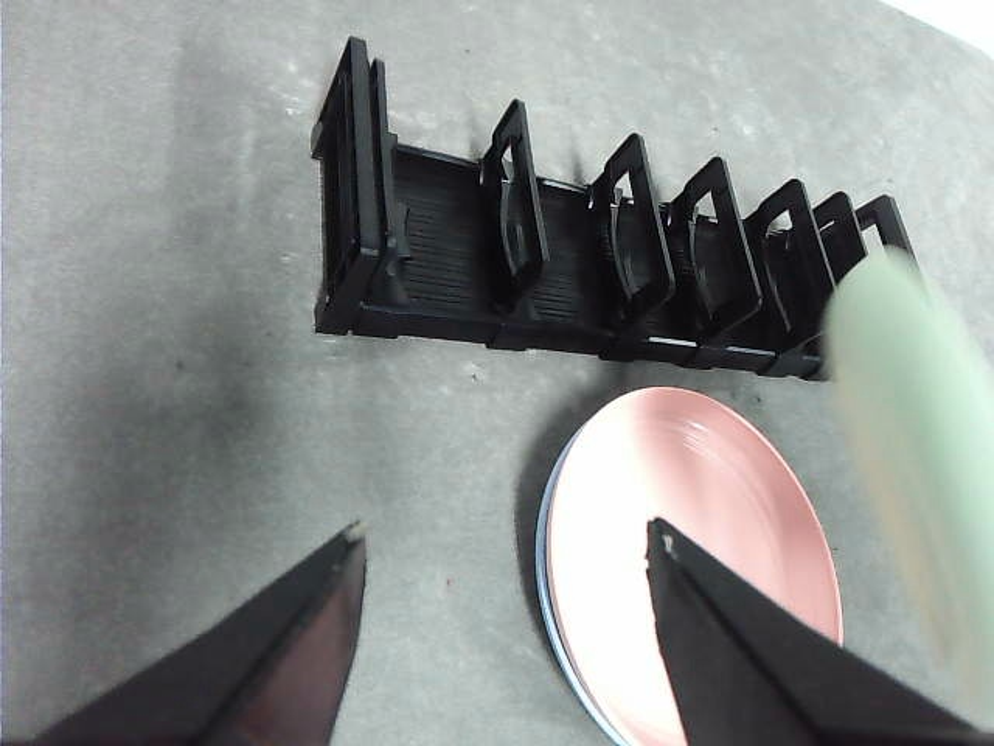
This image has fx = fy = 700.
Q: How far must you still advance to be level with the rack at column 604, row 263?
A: Around 33.7 cm
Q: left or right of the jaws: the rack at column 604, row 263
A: Right
